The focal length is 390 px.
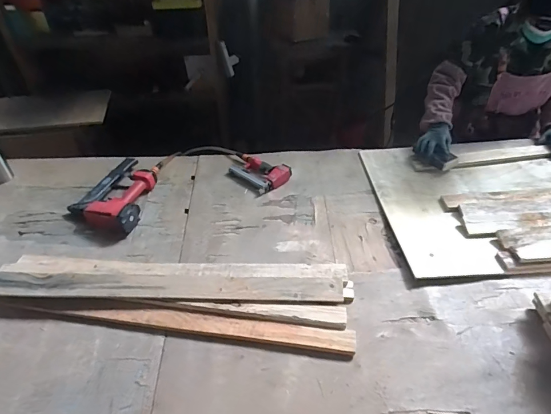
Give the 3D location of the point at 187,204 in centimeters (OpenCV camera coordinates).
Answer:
(-29.2, -0.7, 129.8)

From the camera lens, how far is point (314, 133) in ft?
7.209

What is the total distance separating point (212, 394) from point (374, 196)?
763mm

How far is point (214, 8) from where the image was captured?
2005mm

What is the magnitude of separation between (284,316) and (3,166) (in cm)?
119.0

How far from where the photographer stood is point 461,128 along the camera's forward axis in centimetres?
158.9

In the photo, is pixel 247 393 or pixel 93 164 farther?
pixel 93 164

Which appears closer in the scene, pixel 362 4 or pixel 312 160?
pixel 312 160

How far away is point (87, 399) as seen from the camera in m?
0.817

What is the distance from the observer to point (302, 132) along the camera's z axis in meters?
2.188

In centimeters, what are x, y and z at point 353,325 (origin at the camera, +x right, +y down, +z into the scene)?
(18.5, 28.0, 93.0)

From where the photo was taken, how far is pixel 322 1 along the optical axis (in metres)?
1.921

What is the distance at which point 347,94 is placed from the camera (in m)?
2.244

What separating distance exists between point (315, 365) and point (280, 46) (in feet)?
5.509

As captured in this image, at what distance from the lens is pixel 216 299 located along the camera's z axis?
964 mm

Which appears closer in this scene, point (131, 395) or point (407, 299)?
point (131, 395)

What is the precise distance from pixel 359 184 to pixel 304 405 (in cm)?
74.8

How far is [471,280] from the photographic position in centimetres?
101.9

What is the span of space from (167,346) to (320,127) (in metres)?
1.586

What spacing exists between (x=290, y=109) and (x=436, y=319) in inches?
58.36

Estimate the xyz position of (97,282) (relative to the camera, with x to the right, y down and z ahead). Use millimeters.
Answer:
(-439, 185, 968)

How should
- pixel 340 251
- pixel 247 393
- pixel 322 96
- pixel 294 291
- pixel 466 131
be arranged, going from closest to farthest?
pixel 247 393
pixel 294 291
pixel 340 251
pixel 466 131
pixel 322 96

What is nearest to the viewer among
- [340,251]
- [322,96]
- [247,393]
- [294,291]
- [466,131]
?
[247,393]
